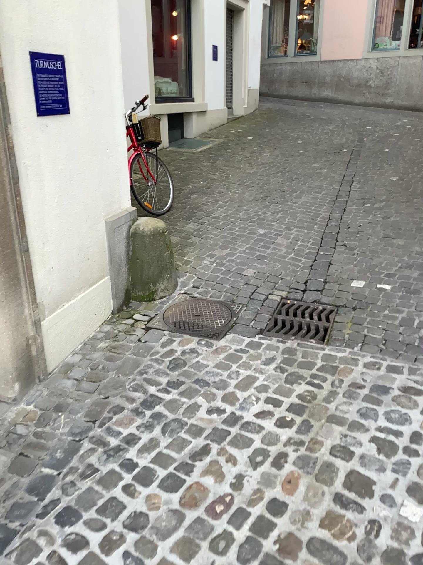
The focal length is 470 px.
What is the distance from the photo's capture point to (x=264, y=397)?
7.60ft

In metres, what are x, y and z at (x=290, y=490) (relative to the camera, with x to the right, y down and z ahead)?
(0.31, 0.81, 1.78)

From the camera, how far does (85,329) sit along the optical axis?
2855 millimetres

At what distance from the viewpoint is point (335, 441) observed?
2010mm

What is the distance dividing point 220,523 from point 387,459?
74 cm

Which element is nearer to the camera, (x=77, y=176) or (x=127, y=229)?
(x=77, y=176)

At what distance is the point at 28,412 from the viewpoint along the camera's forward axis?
7.44 feet

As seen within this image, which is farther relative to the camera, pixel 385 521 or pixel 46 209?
pixel 46 209

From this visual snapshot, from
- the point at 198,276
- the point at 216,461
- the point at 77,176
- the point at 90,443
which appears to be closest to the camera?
the point at 216,461

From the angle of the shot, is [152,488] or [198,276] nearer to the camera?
[152,488]

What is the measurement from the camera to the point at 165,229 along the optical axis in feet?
12.1

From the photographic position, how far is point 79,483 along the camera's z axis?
1.86 metres

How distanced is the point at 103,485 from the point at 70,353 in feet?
3.41

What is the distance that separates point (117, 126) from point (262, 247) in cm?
171

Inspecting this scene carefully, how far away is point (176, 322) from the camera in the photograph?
10.1 feet

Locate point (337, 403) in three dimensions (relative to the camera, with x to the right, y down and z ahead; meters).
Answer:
(0.61, 0.61, 2.24)

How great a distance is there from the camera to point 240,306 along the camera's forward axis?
3.24m

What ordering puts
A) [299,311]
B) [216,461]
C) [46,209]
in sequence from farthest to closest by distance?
[299,311] > [46,209] > [216,461]

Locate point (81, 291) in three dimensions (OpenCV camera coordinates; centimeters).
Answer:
(-76, 9, 275)

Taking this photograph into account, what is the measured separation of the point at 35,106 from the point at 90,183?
1.98ft

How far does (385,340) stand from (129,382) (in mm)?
1500

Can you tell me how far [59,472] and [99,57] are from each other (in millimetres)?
2210

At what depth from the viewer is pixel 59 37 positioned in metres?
2.32
